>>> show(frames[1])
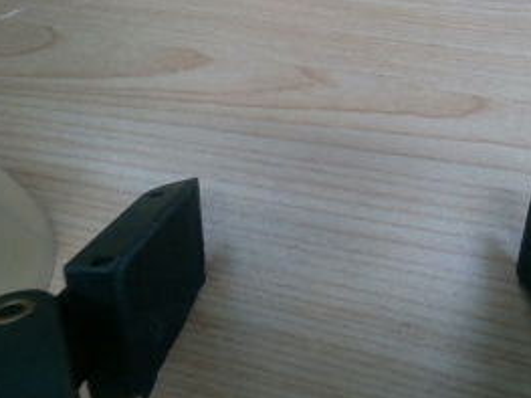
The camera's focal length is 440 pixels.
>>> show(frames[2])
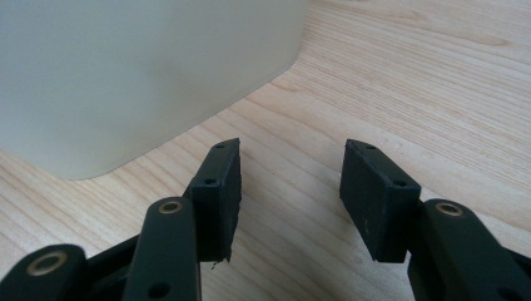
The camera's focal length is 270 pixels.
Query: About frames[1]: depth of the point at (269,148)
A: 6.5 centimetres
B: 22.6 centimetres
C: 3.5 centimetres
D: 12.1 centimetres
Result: D
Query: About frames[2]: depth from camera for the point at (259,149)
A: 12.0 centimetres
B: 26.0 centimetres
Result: A
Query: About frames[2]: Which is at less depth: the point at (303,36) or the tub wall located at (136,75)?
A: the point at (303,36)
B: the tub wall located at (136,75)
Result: B
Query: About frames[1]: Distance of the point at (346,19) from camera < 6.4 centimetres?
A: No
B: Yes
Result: A
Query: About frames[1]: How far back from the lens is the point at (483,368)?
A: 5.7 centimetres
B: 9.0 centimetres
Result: B
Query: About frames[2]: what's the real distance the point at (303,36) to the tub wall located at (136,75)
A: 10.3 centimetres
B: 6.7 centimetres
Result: A
